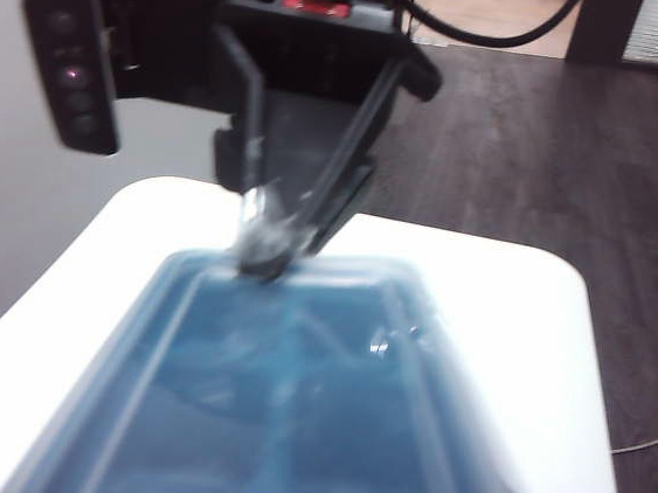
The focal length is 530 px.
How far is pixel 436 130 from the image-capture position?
210.8cm

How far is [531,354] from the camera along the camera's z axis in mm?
399

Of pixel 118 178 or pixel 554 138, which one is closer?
pixel 118 178

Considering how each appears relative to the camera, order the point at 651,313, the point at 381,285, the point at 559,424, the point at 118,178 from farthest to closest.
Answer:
the point at 651,313, the point at 118,178, the point at 381,285, the point at 559,424

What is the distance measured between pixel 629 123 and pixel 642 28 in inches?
26.85

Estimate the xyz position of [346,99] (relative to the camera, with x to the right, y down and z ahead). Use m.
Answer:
(0.006, -0.047, 0.170)

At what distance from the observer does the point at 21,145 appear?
78.4 centimetres

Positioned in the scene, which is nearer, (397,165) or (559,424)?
(559,424)

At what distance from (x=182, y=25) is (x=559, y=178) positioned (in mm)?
1872

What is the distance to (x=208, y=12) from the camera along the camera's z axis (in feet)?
0.584

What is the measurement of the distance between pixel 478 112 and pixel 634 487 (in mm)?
1609

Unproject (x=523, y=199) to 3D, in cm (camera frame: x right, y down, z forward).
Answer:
(63.1, -15.4, 173.6)

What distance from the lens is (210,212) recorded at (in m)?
0.536

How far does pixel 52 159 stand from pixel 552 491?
83.4cm

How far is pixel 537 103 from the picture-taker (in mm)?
2355

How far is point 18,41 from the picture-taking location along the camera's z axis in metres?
0.729

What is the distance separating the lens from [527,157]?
77.29 inches

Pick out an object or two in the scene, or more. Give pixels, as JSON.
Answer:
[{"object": "lidded tray", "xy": [292, 417]}]
